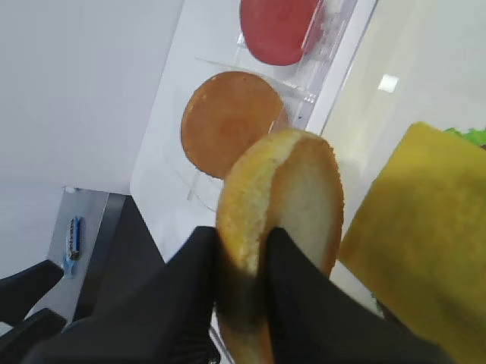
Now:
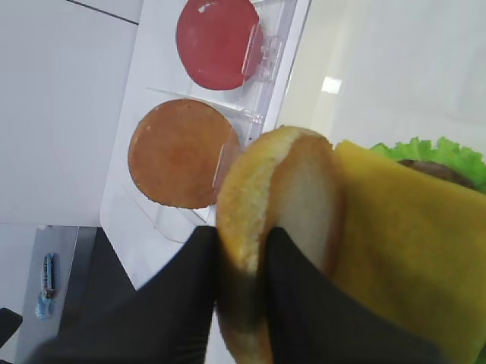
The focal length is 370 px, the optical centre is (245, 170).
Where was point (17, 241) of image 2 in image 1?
[44, 203]
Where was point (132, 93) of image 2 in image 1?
[172, 66]
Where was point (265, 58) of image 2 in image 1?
[325, 35]
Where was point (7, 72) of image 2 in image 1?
[54, 34]
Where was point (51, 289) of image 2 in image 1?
[76, 251]
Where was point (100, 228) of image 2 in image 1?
[129, 197]
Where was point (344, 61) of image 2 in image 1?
[415, 43]
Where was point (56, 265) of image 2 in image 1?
[82, 229]
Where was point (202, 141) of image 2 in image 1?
[253, 115]
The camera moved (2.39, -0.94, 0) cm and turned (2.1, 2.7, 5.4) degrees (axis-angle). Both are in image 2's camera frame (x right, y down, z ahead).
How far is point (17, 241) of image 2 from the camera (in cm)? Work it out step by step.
Match in image 1: (44, 203)
Lens distortion: small
Corrected for the turn = (44, 203) rotated by (-2.1, -2.7, -5.4) degrees = (25, 238)
Disparity in x = 25 - 17 = 8 px, too small to triangulate
Estimated depth ≈ 117.6 cm
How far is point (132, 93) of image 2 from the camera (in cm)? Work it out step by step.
Match in image 1: (172, 66)
Lens distortion: small
Corrected for the turn = (172, 66) rotated by (-2.1, -2.7, -5.4) degrees = (146, 88)
Disparity in x = 146 - 132 = 14 px
Pixels from centre = 146 - 245 = -99 px
Depth = (focal length · move right - pixels from centre · move ahead) / disparity = (370 · 2.39 - (-99) · 0) / 14 = (884.3 - 0) / 14 = 884.3 / 14 = 63.2 cm
